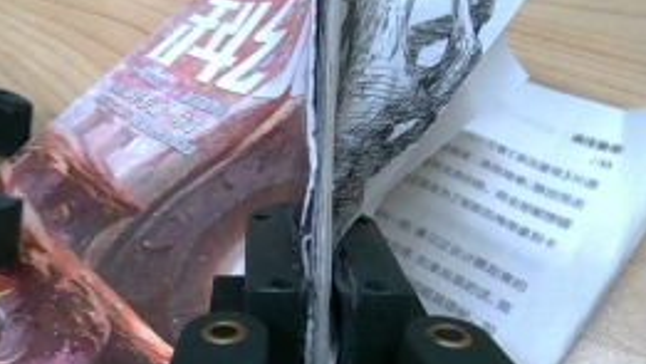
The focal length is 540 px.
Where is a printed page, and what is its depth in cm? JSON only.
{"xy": [516, 221], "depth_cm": 14.3}
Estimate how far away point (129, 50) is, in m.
0.23
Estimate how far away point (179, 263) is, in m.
0.15
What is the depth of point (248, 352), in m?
0.07
